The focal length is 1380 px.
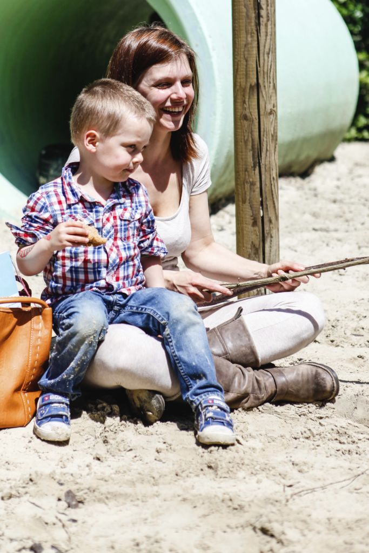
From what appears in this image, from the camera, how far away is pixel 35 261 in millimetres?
4415

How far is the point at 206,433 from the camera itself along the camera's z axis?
443 centimetres

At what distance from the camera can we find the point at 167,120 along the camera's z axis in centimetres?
531

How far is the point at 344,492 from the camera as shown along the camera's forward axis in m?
4.02

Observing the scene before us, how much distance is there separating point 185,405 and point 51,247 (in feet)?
3.47

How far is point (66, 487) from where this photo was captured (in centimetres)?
410

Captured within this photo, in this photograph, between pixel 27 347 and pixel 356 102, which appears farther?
pixel 356 102

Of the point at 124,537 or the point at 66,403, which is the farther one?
the point at 66,403

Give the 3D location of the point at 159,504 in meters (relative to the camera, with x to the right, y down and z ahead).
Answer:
(-0.07, 0.65, 3.93)

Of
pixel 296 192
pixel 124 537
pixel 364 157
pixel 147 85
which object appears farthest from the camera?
pixel 364 157

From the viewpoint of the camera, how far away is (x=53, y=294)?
4780mm

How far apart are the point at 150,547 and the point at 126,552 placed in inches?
2.7

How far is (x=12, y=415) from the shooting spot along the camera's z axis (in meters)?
4.65

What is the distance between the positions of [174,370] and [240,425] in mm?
308

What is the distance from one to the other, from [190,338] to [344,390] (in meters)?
0.97

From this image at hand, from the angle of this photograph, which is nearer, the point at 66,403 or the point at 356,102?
the point at 66,403

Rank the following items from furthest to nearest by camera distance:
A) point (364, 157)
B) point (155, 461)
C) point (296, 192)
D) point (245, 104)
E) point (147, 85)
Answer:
1. point (364, 157)
2. point (296, 192)
3. point (245, 104)
4. point (147, 85)
5. point (155, 461)

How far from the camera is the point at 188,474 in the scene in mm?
4210

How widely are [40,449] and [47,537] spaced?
82cm

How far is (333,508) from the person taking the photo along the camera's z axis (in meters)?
3.85

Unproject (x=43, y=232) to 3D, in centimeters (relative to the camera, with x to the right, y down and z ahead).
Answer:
(-47, -15, 456)

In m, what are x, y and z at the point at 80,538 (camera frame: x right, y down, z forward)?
(-0.27, 0.69, 3.64)

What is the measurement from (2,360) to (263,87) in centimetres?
214
